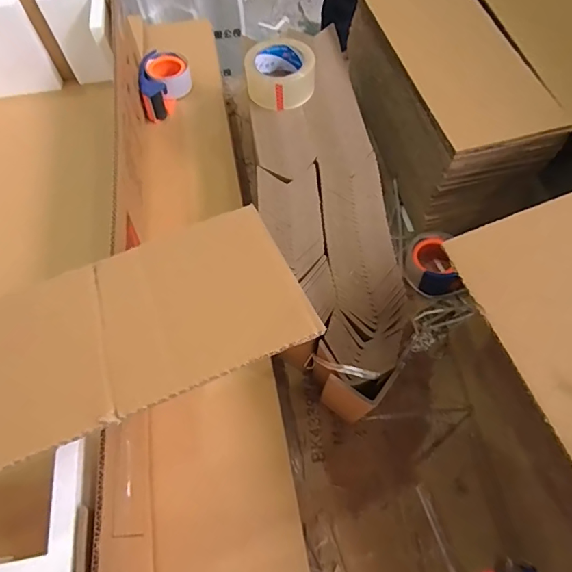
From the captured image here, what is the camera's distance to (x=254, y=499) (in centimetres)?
53.6

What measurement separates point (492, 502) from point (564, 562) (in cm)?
10.5

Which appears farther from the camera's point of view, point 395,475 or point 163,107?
point 163,107

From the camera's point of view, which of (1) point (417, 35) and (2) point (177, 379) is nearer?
(2) point (177, 379)

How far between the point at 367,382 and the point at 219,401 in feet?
0.678

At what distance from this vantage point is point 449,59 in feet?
2.823

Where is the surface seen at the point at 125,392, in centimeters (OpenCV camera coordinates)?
(-11.4, 7.6, 31.2)

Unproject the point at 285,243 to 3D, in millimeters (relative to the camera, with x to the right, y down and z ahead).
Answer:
(0, -55, 574)

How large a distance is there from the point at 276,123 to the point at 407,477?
55.5 cm

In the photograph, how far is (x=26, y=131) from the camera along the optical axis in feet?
2.796

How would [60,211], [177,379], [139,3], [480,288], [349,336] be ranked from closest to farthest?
[177,379]
[480,288]
[349,336]
[60,211]
[139,3]

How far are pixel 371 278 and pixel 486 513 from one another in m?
0.338

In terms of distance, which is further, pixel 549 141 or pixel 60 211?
pixel 60 211

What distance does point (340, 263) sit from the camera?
559 mm

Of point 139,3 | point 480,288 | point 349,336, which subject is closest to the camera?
point 480,288

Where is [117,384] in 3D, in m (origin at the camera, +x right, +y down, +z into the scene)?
(-0.122, 0.072, 0.318)

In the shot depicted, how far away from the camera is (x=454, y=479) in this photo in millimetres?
586

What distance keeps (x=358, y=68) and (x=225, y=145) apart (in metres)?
0.325

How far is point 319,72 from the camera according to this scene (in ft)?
2.417

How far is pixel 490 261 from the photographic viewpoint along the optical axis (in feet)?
1.298

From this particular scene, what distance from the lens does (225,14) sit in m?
1.543

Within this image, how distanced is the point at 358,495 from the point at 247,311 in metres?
0.383

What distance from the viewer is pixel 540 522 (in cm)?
49.7
